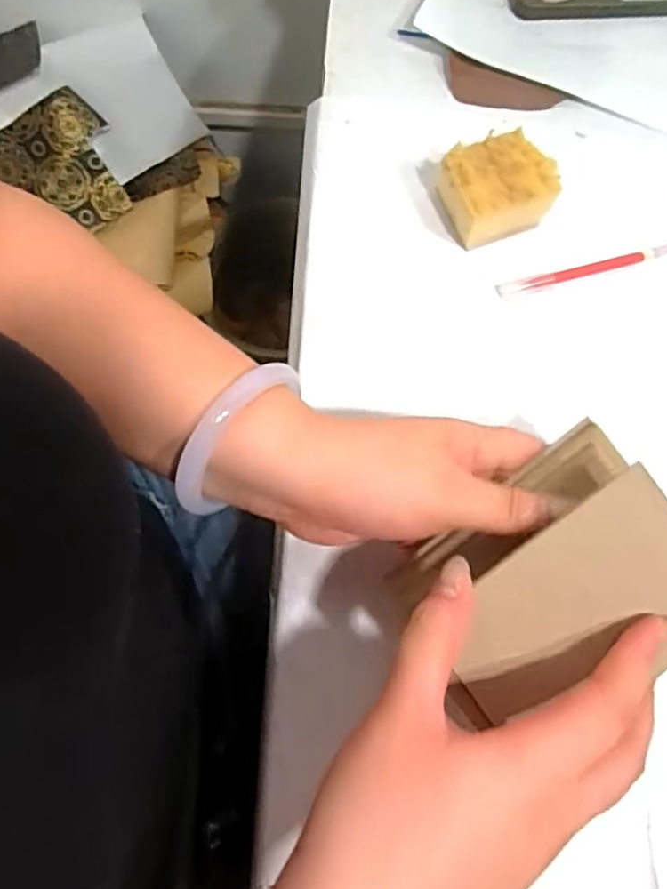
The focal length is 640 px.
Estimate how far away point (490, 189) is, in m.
0.411
